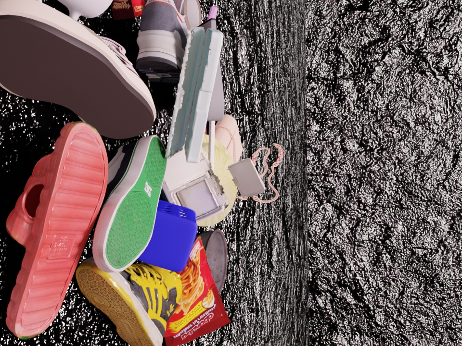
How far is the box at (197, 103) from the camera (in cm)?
66.5
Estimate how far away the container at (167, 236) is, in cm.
69.6
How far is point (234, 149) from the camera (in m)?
0.964
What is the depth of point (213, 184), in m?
0.710
